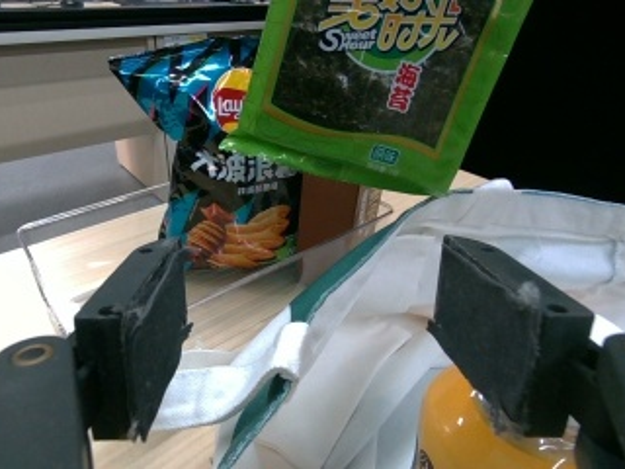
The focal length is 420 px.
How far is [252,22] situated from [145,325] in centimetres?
124.6

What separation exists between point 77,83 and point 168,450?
1.432m

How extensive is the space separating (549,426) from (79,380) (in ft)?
0.252

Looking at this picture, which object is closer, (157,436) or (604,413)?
(604,413)

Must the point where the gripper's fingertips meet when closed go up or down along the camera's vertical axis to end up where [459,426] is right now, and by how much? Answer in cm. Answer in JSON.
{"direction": "down", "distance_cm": 5.3}

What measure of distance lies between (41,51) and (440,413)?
1519 millimetres

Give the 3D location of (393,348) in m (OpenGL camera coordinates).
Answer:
(0.057, -0.082, -0.310)

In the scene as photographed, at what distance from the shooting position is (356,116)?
0.643 feet

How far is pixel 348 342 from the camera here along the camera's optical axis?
306mm

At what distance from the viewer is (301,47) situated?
184 millimetres

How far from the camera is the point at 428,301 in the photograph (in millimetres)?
302

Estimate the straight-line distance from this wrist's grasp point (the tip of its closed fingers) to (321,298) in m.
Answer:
0.064

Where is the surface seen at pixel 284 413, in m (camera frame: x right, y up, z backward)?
(-0.017, -0.106, -0.251)

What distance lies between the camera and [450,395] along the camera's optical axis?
142mm

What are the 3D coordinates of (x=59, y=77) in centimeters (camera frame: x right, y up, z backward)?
(-81.0, 50.4, -128.4)

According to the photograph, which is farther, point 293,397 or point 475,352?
point 293,397

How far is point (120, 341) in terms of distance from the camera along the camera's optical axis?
65 millimetres

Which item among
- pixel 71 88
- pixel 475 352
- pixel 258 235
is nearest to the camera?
pixel 475 352

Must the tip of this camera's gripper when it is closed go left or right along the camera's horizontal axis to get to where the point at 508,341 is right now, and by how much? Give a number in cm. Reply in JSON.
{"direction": "right", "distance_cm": 3.3}

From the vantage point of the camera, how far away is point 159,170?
1.693m

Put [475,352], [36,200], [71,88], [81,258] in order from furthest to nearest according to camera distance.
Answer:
1. [36,200]
2. [71,88]
3. [81,258]
4. [475,352]

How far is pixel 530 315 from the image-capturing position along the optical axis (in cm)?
7.1

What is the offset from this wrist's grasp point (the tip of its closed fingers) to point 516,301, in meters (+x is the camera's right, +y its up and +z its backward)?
(0.033, -0.005, 0.039)

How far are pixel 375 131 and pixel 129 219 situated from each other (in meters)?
0.347

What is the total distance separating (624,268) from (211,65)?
0.309 meters

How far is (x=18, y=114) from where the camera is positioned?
124.7 centimetres

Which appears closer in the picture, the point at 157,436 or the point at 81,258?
the point at 157,436
